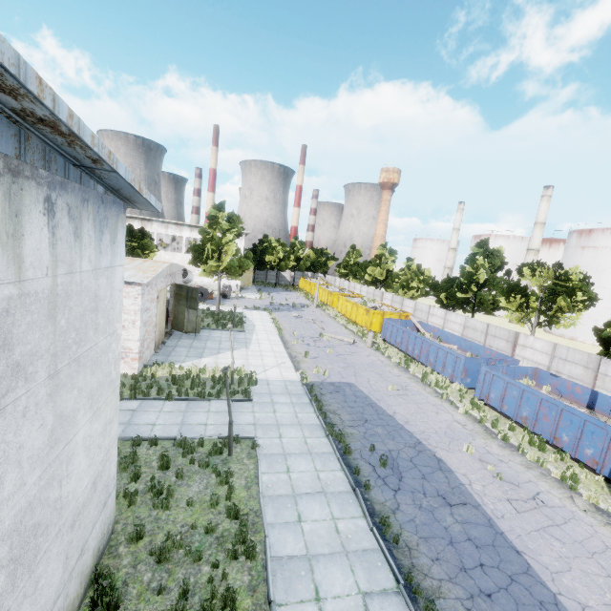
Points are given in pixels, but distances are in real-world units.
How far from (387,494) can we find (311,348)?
15.5m

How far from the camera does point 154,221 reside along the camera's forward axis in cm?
4559

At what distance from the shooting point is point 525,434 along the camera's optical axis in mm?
14703

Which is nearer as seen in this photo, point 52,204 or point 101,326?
point 52,204

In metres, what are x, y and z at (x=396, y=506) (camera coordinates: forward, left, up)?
(9.71, -2.90, -6.39)

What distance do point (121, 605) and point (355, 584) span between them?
5.02 metres

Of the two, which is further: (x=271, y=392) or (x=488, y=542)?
(x=271, y=392)

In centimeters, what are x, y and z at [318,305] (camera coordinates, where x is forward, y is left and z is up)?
(4734, -200, -7)

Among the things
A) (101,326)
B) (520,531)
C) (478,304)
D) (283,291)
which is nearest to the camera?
(101,326)

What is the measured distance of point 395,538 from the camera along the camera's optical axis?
330 inches

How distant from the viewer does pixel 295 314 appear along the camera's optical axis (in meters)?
36.9

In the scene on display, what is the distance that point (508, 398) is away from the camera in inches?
666

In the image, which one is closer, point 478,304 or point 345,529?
point 345,529

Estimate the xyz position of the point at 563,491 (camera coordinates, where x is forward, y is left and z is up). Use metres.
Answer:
(11.53, -9.75, -7.01)

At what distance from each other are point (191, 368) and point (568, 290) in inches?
1106

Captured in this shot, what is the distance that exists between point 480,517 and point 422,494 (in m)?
1.76

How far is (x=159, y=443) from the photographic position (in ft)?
36.7

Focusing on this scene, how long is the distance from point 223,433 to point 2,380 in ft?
32.6

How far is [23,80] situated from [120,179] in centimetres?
244

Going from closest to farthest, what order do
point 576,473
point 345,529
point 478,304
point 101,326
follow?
point 101,326, point 345,529, point 576,473, point 478,304

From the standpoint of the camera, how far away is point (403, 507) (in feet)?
31.9

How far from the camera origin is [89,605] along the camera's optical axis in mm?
5914

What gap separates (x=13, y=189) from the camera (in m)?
3.24
